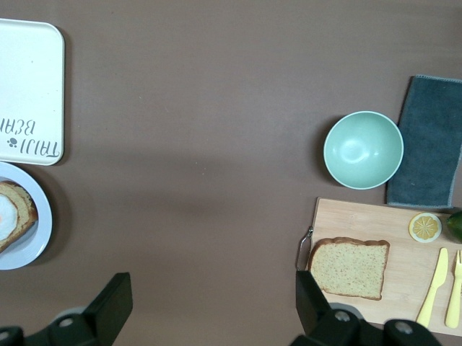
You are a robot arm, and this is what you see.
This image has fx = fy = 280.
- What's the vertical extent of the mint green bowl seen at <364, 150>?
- 4.5 centimeters
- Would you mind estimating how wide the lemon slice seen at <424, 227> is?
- 6.0 centimeters
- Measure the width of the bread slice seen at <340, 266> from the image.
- 14.4 centimeters
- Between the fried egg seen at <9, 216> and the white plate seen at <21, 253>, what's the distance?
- 8.1 centimeters
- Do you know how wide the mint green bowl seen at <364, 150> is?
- 13.1 centimeters
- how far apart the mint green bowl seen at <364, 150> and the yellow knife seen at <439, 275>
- 29.0 centimeters
